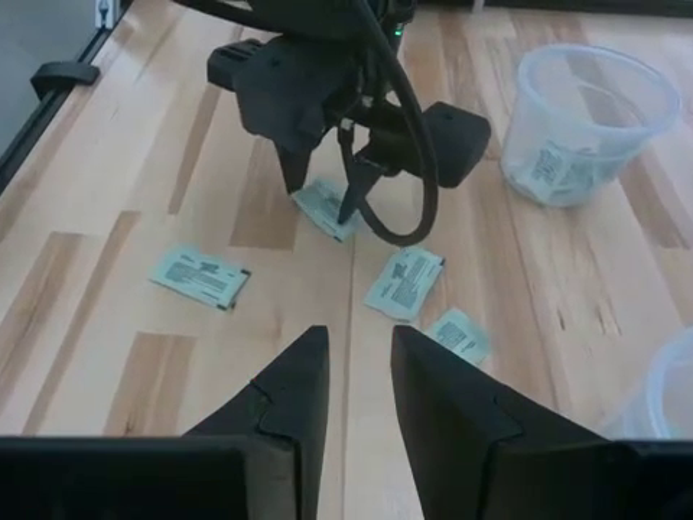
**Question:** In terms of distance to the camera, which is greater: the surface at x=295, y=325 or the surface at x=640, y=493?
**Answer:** The surface at x=295, y=325.

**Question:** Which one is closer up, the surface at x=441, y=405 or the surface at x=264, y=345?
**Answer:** The surface at x=441, y=405.

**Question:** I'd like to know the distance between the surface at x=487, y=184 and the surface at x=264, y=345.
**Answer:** 22.7 cm.

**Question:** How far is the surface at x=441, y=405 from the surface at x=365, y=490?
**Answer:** 19.3 cm.

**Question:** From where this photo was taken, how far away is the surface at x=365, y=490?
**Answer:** 24.3 cm.

